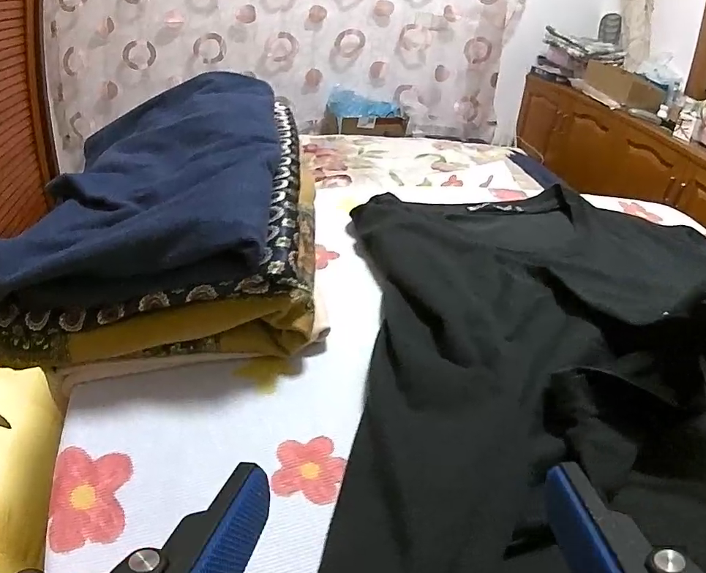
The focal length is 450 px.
> Checking: how far is the flowered bed sheet near [177, 408] from my camera right now?
(a) 306 millimeters
(b) 204 millimeters
(c) 460 millimeters
(b) 204 millimeters
> What margin of depth does the wooden sideboard near [645, 160] have over the black T-shirt near [492, 423]?
(a) 625 millimeters
(b) 1210 millimeters
(b) 1210 millimeters
> Which of these is closer to the viewer: point [650, 102] or point [497, 386]?
(a) point [650, 102]
(b) point [497, 386]
(b) point [497, 386]
> camera to point [448, 101] distance pls
(a) 3500 millimeters
(b) 2062 millimeters
(b) 2062 millimeters
> Checking: how far is the black T-shirt near [492, 423] from the flowered bed sheet near [177, 408]?
(a) 50 millimeters
(b) 106 millimeters
(c) 73 millimeters
(d) 155 millimeters
(d) 155 millimeters
> Which object lies further away from the lens, point [385, 25] or point [436, 172]?
(a) point [385, 25]
(b) point [436, 172]
(a) point [385, 25]
> What's the depth of point [495, 414] in this frame?
(a) 54 millimeters
(b) 28 millimeters
(c) 211 millimeters
(d) 107 millimeters
(c) 211 millimeters
> the depth at point [258, 404]?
(a) 209 millimeters
(b) 366 millimeters
(a) 209 millimeters
